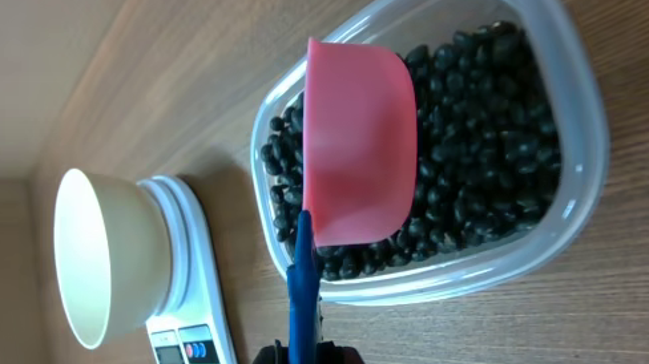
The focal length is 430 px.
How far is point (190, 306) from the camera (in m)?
0.411
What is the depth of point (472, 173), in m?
0.194
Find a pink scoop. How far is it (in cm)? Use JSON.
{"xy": [359, 140], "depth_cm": 12.9}
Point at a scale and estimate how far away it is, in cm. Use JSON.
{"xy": [188, 326], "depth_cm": 42.2}
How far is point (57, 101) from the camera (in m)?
0.750
